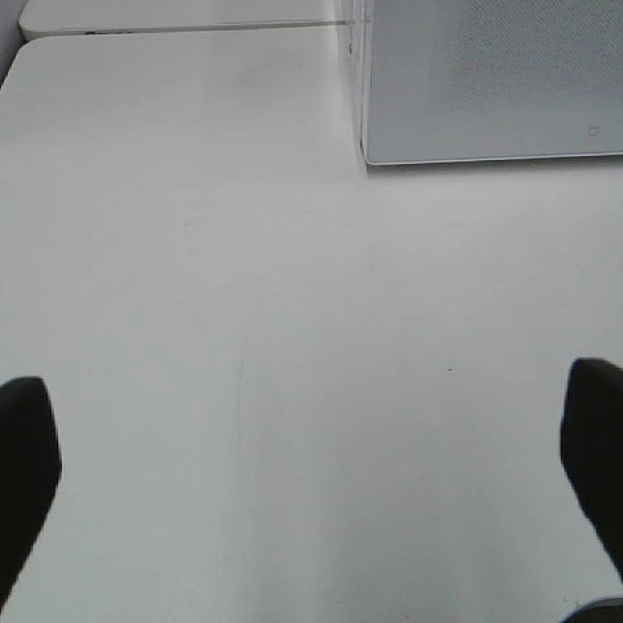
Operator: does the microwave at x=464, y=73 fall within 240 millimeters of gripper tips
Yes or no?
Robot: no
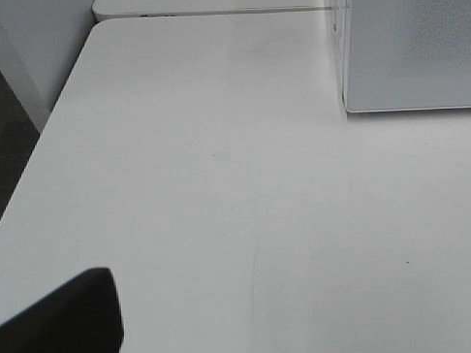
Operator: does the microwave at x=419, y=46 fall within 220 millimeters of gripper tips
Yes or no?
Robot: no
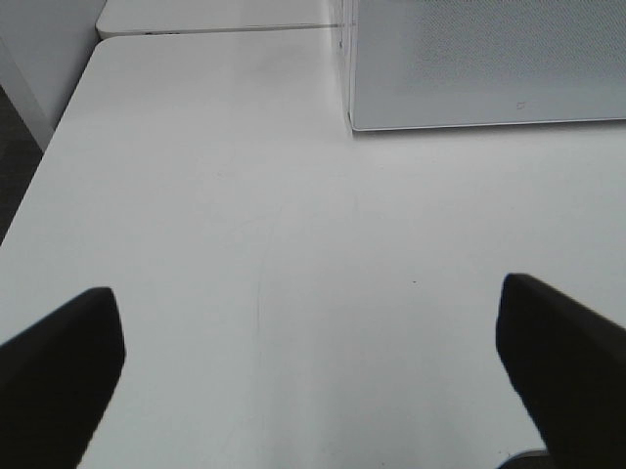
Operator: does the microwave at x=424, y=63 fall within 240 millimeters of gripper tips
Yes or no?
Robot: no
